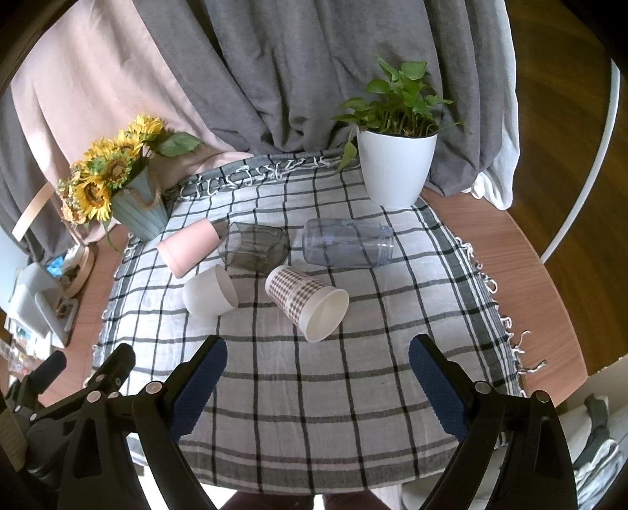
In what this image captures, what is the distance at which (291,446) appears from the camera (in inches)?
8.71

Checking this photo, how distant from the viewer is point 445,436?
200 mm

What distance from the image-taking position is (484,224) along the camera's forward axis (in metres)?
0.39

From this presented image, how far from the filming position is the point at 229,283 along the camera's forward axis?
1.110 feet

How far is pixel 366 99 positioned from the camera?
1.426 ft

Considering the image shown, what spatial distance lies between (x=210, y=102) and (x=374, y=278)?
0.48m

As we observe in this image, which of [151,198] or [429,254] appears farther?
[151,198]

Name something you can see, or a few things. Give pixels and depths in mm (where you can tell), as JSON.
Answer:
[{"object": "houndstooth paper cup", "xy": [306, 306], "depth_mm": 259}, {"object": "pink cup", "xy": [188, 247], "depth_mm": 366}, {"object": "smoky square glass", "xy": [255, 247]}, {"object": "clear bluish tumbler", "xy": [347, 243]}, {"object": "frosted white cup", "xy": [210, 292], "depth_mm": 294}]

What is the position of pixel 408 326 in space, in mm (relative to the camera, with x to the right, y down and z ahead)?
(119, 74, 294)

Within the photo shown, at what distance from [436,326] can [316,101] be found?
435 mm

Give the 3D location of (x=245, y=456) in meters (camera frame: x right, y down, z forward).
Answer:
(-0.086, 0.222, 0.214)

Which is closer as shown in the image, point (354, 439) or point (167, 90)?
point (354, 439)

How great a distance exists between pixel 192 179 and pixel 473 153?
2.065 ft

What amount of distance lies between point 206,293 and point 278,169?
0.35 metres

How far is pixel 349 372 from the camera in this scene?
0.887ft

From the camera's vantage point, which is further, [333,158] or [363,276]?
[333,158]

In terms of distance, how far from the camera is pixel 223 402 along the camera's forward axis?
10.21 inches

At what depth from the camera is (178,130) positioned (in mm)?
415
